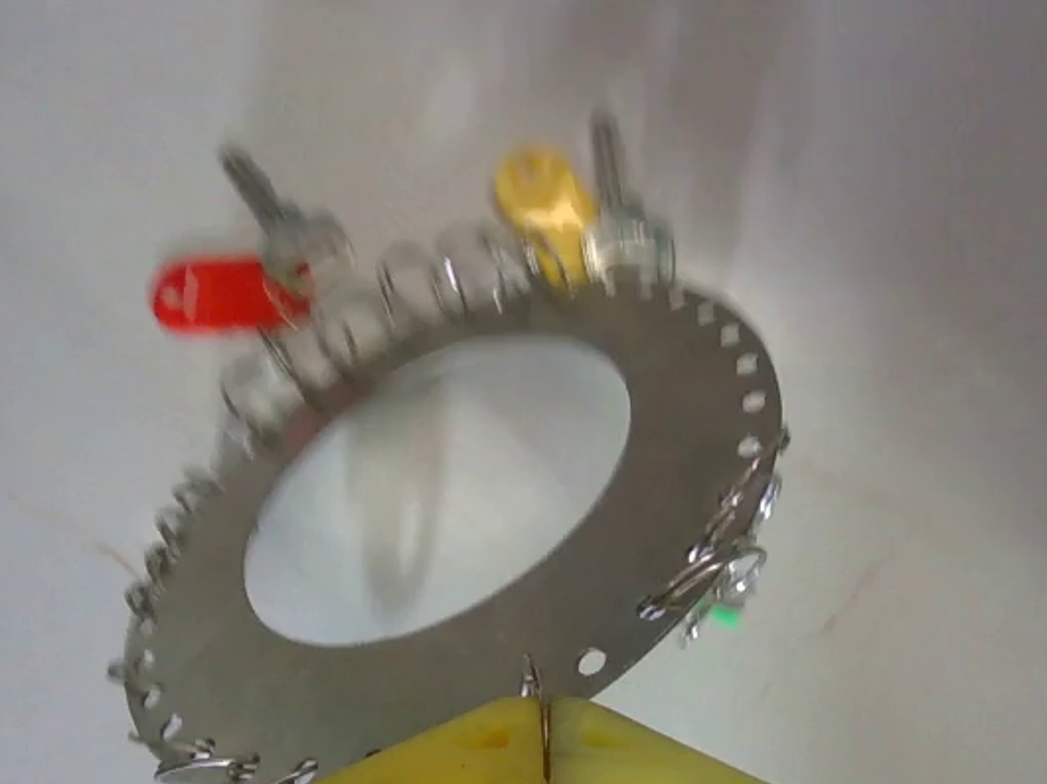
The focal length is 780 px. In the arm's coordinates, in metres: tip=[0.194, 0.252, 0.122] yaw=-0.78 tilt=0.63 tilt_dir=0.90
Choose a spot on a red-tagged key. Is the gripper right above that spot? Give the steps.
Red-tagged key: at (206, 295)
Where the gripper would land: (575, 656)
Gap right in the picture ≈ -0.105 m
Gap up in the picture ≈ 0.099 m
Picture right, in the arm's axes = (cos(yaw), sin(yaw)) = (cos(-0.78), sin(-0.78)) = (0.711, -0.703)
Picture up, in the arm's axes = (-sin(yaw), cos(yaw)) = (0.703, 0.711)
Move = gap right × picture right + gap up × picture up = -0.105 × (0.711, -0.703) + 0.099 × (0.703, 0.711) = (-0.005, 0.144) m
New position = tip + move = (0.194, 0.252) + (-0.005, 0.144) = (0.189, 0.396) m
Length of the move = √((-0.005)² + 0.144²) = 0.144 m
Lined up (within 0.02 m)? 0.144 ≥ 0.02, so no
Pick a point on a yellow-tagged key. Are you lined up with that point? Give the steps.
Yellow-tagged key: at (540, 190)
Where the gripper would land: (575, 656)
Gap right in the picture ≈ -0.011 m
Gap up in the picture ≈ 0.126 m
Picture right, in the arm's axes = (cos(yaw), sin(yaw)) = (cos(-0.78), sin(-0.78)) = (0.711, -0.703)
Picture up, in the arm's axes = (-sin(yaw), cos(yaw)) = (0.703, 0.711)
Move = gap right × picture right + gap up × picture up = -0.011 × (0.711, -0.703) + 0.126 × (0.703, 0.711) = (0.081, 0.097) m
New position = tip + move = (0.194, 0.252) + (0.081, 0.097) = (0.275, 0.349) m
Length of the move = √(0.081² + 0.097²) = 0.126 m
Lined up (within 0.02 m)? 0.126 ≥ 0.02, so no
